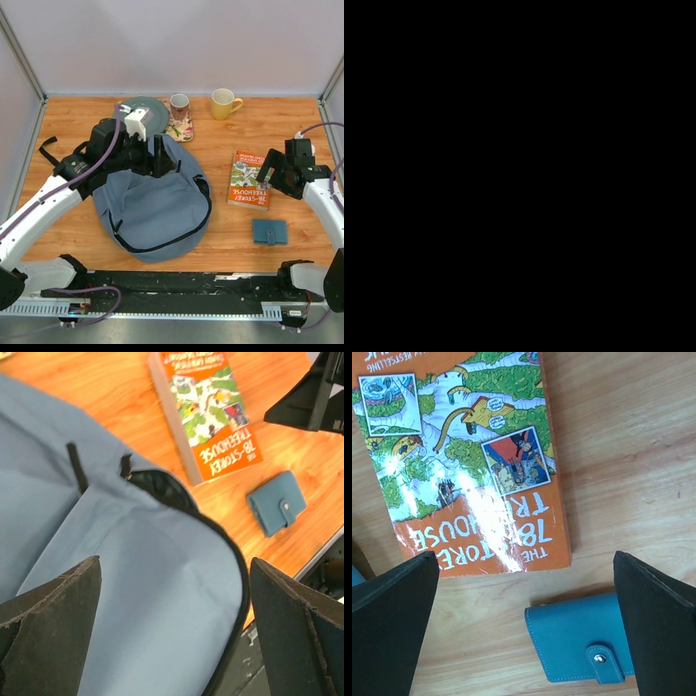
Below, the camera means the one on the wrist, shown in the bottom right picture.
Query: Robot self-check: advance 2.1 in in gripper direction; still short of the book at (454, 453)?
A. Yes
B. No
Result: A. Yes
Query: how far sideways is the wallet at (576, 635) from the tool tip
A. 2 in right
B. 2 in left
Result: A. 2 in right
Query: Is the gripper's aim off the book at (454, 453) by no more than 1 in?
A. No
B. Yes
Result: A. No
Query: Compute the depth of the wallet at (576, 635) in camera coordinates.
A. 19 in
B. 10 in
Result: B. 10 in
